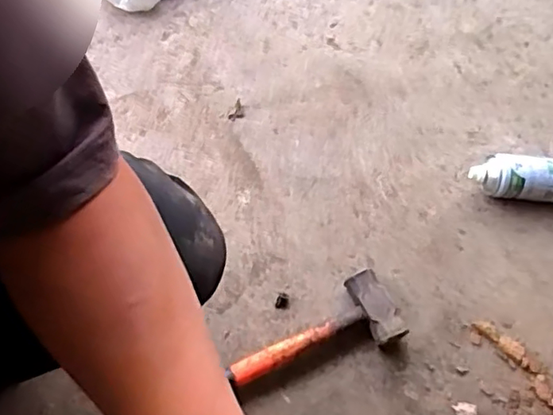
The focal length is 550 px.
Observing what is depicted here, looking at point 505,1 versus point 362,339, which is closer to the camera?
point 362,339

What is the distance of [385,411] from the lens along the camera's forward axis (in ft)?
2.347

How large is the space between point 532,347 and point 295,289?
322 millimetres

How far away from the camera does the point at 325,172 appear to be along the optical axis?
33.75 inches

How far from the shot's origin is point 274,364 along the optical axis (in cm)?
70.3

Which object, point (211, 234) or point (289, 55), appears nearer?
point (211, 234)

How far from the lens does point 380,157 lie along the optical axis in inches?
34.44

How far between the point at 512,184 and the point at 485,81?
0.223 meters

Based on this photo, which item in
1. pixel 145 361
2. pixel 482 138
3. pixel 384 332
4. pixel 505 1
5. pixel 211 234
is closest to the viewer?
pixel 145 361

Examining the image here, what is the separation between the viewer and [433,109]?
927mm

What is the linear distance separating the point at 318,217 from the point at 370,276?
0.402ft

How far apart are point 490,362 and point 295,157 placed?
1.279ft

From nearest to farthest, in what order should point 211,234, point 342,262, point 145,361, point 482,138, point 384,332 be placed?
point 145,361 < point 211,234 < point 384,332 < point 342,262 < point 482,138

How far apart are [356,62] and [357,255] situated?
14.10 inches

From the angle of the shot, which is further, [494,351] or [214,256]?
[494,351]

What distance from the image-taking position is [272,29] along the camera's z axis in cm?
98.5

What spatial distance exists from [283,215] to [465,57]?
1.489ft

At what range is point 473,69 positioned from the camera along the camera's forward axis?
0.958m

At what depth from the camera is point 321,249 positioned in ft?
2.628

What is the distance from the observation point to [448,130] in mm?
909

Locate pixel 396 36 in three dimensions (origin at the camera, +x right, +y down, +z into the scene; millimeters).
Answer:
(221, -313, 1001)

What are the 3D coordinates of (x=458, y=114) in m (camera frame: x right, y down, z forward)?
(0.303, -0.155, 0.925)

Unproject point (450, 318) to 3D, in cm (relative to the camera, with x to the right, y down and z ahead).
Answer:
(23.4, 14.8, 77.2)
